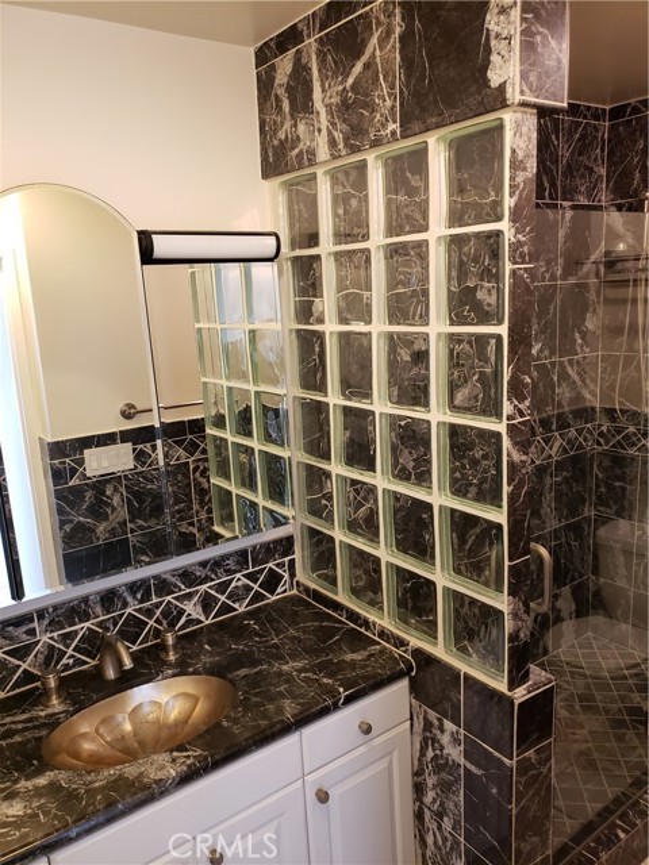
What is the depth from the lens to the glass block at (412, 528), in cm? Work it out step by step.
Opposite edges: (392, 492), (433, 564)
Actual size across the line of sight ≈ 21.4 cm
Size in pixels = √((433 - 392)² + (564 - 492)²) = 83 px
Focal length ≈ 650 px
Distance = focal length · actual size / size in pixels = 650 · 21.4 / 83 = 167.6 cm
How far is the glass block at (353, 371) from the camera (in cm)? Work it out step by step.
Opposite edges: (355, 332), (354, 400)
Actual size across the line of sight ≈ 18.4 cm
Size in pixels = √((355 - 354)² + (400 - 332)²) = 68 px
Distance = focal length · actual size / size in pixels = 650 · 18.4 / 68 = 175.9 cm
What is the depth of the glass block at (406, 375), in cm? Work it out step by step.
Opposite edges: (408, 333), (408, 407)
Actual size across the line of sight ≈ 17.8 cm
Size in pixels = 407 - 333 = 74 px
Distance = focal length · actual size / size in pixels = 650 · 17.8 / 74 = 156.4 cm
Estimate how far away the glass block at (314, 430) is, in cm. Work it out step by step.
Opposite edges: (313, 399), (315, 458)
Actual size across the line of sight ≈ 17.6 cm
Size in pixels = √((315 - 313)² + (458 - 399)²) = 59 px
Distance = focal length · actual size / size in pixels = 650 · 17.6 / 59 = 193.9 cm
